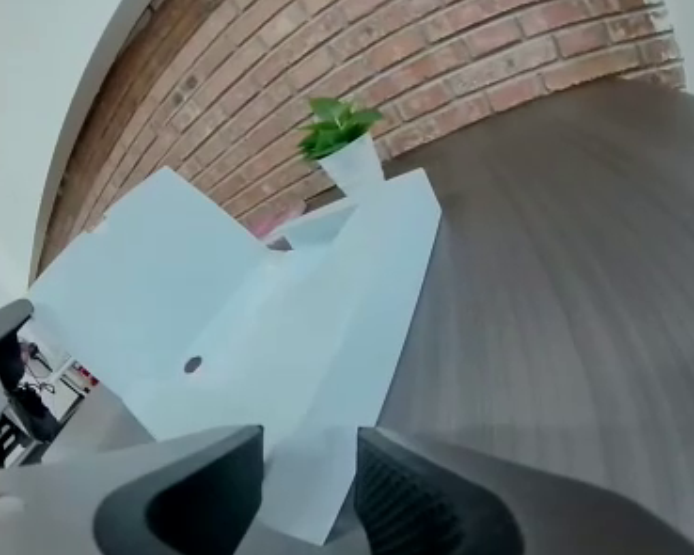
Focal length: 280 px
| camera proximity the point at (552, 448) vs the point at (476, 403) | the point at (552, 448) |
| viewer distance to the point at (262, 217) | 0.810 metres |
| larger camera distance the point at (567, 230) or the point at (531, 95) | the point at (531, 95) |
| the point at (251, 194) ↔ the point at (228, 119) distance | 0.216 metres |
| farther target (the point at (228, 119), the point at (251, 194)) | the point at (251, 194) |
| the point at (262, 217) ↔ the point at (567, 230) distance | 0.760 metres |
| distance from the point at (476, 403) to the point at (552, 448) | 0.043 metres |
